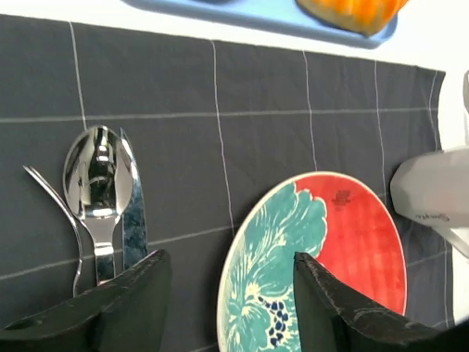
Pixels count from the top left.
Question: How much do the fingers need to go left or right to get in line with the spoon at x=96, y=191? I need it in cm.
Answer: left by 8.2 cm

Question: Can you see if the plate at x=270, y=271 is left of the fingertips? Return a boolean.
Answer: false

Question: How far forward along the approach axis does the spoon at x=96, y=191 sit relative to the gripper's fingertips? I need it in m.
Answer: 0.065 m

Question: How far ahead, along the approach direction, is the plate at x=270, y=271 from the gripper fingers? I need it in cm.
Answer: 7.4 cm

